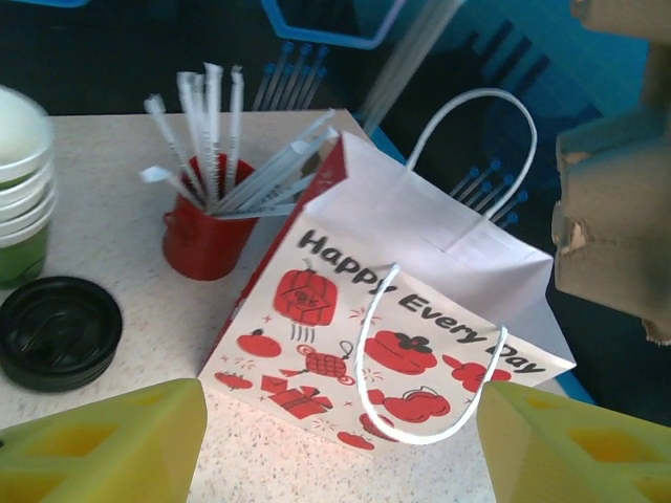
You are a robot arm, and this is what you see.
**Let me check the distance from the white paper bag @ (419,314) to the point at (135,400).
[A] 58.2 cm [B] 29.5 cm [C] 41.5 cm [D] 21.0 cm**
D

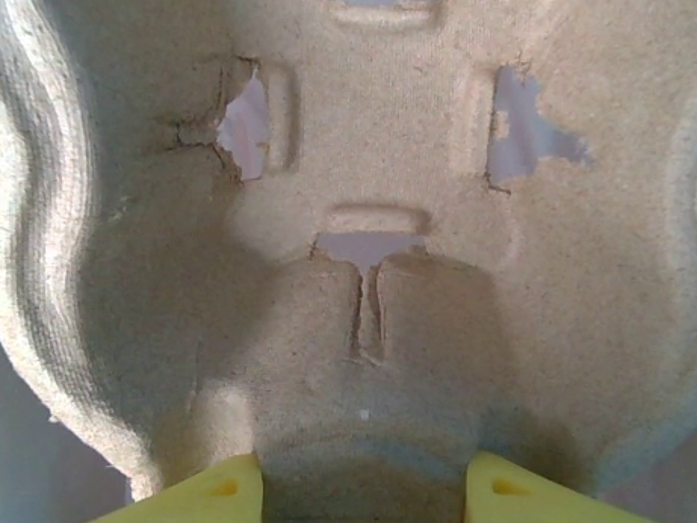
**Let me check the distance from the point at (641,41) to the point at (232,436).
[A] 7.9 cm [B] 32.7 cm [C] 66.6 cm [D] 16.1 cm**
A

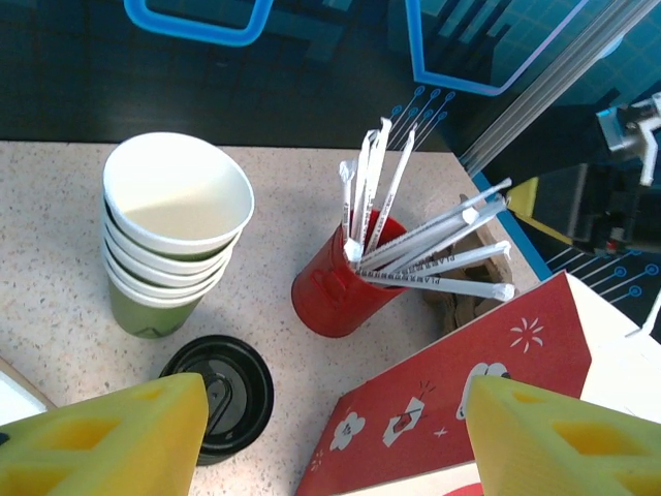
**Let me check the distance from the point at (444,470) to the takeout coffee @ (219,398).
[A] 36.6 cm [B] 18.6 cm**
B

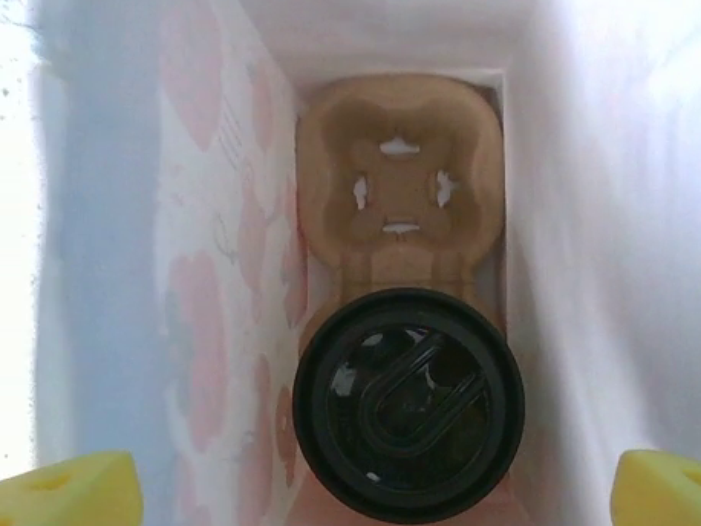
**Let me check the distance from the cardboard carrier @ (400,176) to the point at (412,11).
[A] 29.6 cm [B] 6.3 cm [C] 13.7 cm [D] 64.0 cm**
C

